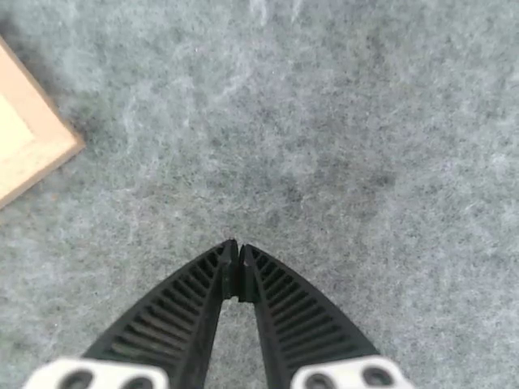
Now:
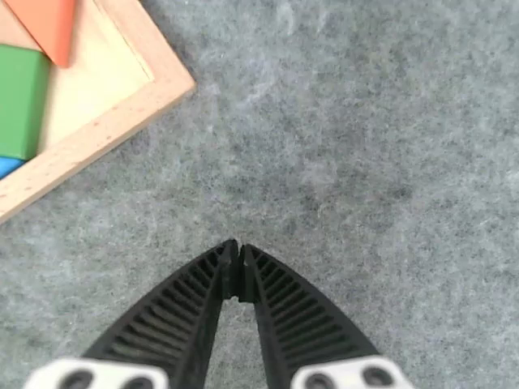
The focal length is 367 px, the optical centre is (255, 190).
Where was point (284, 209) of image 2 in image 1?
[266, 201]
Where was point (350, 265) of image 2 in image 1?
[336, 255]
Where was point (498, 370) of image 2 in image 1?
[490, 355]
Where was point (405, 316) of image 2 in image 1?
[393, 304]
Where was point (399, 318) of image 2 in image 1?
[387, 307]
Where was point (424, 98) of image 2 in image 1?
[404, 84]
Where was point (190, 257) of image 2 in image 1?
[174, 254]
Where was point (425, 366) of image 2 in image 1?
[416, 354]
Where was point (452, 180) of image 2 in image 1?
[436, 165]
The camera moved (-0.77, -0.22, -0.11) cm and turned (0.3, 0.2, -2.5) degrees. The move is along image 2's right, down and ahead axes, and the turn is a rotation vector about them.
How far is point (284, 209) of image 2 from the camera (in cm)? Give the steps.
Same point in image 1: (266, 201)
Lens distortion: small
Without the rotation = (266, 201) rotated by (-0.3, -0.2, 2.5) degrees = (264, 203)
Disparity in x = 264 - 284 = -20 px
Pixels from centre = 264 - 255 = 9 px
Depth = (focal length * move right - pixels from centre * move ahead) / disparity = (367 * (-0.77) - 9 * (-0.11)) / (-20) = (-282.59 - (-0.99)) / (-20) = -281.6 / (-20) = 14.1 cm
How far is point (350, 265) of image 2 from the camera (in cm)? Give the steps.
Same point in image 1: (336, 255)
Lens distortion: small
Without the rotation = (336, 255) rotated by (-0.3, -0.2, 2.5) degrees = (332, 260)
Disparity in x = 332 - 350 = -18 px
Pixels from centre = 332 - 255 = 77 px
Depth = (focal length * move right - pixels from centre * move ahead) / disparity = (367 * (-0.77) - 77 * (-0.11)) / (-18) = (-282.59 - (-8.47)) / (-18) = -274.12 / (-18) = 15.2 cm
